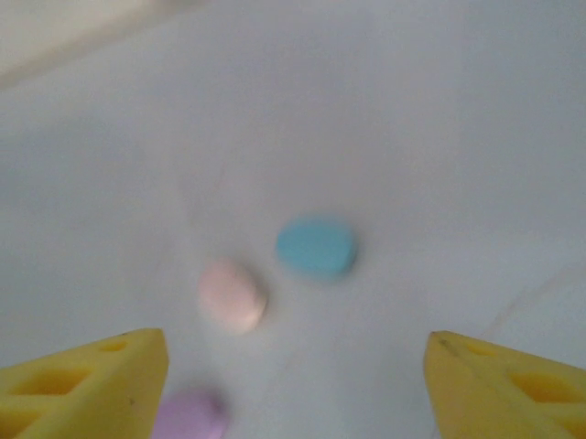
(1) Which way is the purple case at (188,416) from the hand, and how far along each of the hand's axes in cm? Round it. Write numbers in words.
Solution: left eight centimetres / down twenty centimetres / forward eleven centimetres
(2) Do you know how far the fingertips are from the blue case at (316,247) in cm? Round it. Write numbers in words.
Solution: seventeen centimetres
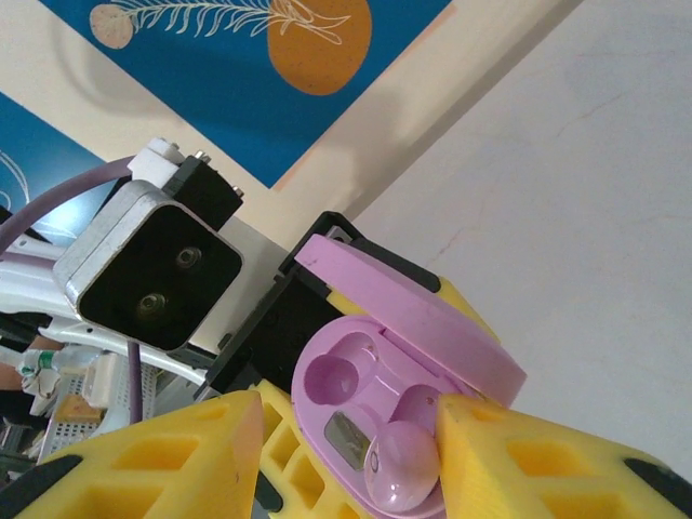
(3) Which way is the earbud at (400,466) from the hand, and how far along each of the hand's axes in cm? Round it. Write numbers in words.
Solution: right one centimetre / down zero centimetres / back one centimetre
